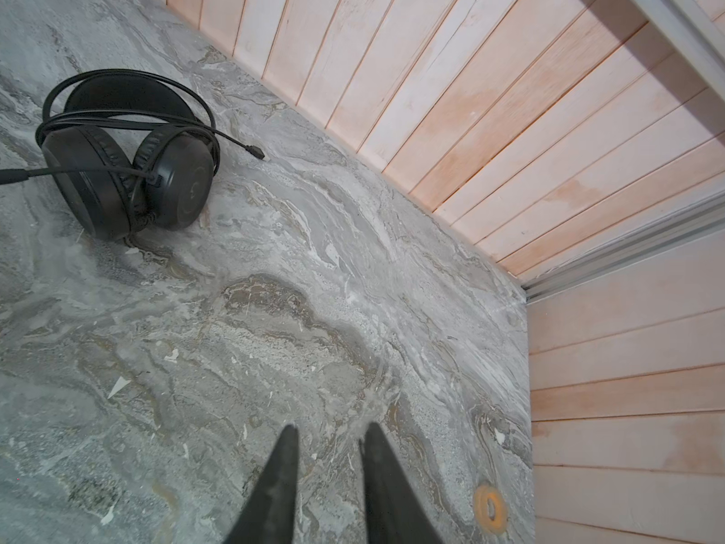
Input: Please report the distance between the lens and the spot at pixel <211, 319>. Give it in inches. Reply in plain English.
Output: Roughly 12.8 inches from the viewpoint.
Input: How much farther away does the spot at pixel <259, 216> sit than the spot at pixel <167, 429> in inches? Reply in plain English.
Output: Looks like 5.7 inches.
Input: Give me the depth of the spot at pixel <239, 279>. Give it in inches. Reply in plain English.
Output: Approximately 14.2 inches.
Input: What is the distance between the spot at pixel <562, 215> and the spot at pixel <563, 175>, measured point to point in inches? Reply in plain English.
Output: approx 3.2 inches
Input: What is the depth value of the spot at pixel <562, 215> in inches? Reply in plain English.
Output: The depth is 24.2 inches.
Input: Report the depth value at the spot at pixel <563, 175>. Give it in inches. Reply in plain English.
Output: Roughly 22.2 inches.
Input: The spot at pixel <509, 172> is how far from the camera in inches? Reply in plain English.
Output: 22.9 inches.
